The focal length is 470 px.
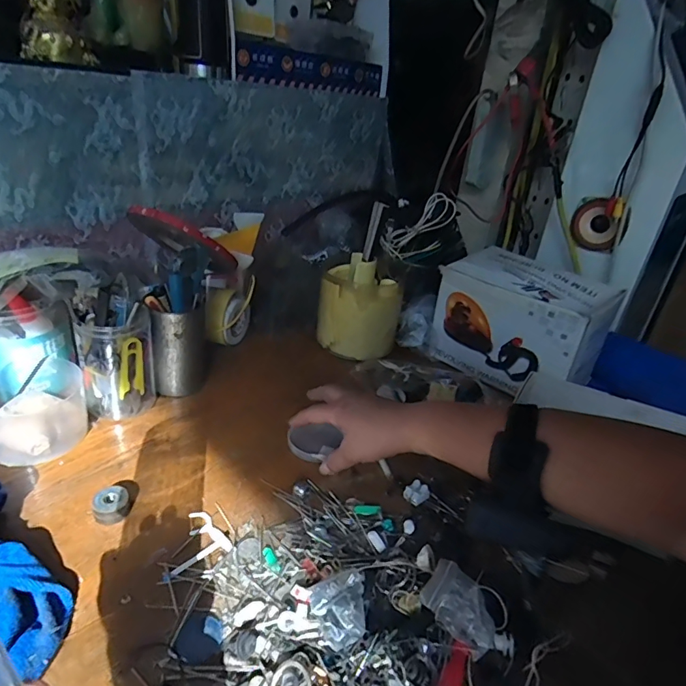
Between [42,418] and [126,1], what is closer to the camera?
[42,418]

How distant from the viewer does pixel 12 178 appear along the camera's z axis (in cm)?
50.8

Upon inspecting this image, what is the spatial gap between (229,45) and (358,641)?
0.703 meters

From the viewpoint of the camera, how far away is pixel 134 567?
370mm

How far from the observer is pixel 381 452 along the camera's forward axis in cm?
40.5

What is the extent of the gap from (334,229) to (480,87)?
333 millimetres

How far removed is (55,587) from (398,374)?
0.422 meters

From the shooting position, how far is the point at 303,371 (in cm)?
64.4

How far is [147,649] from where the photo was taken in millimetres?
317

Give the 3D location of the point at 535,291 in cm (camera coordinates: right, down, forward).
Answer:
(25.5, -6.8, 61.9)

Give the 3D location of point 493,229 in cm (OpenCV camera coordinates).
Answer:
(25.1, -18.9, 77.3)

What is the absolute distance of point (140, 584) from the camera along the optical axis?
356 millimetres

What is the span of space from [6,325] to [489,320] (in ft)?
1.831

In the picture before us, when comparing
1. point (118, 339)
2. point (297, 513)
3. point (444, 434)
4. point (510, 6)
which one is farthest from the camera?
point (510, 6)

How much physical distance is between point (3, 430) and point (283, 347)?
34.7 cm

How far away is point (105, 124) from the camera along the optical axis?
0.551 meters

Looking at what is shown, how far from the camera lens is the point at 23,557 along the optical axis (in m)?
0.344

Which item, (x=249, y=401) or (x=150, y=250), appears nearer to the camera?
(x=249, y=401)

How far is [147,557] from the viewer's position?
0.378 metres

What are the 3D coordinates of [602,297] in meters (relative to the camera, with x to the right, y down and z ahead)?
(0.344, -0.061, 0.616)

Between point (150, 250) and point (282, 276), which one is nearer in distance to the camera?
point (150, 250)

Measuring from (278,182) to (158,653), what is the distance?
64.8 cm

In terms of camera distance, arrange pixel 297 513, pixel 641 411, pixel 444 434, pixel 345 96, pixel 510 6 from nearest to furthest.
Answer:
pixel 444 434 → pixel 297 513 → pixel 641 411 → pixel 510 6 → pixel 345 96
